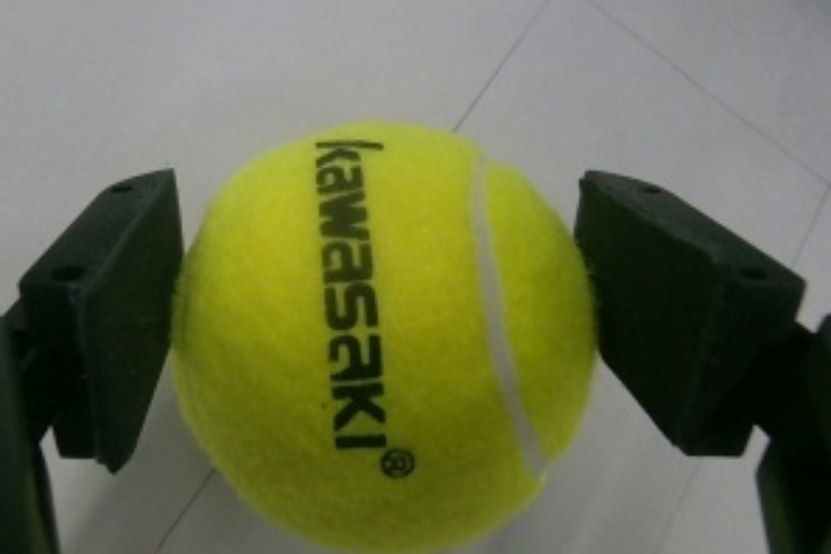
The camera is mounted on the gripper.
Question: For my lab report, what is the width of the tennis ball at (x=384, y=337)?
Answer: 5 centimetres

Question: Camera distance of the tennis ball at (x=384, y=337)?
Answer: 6 centimetres

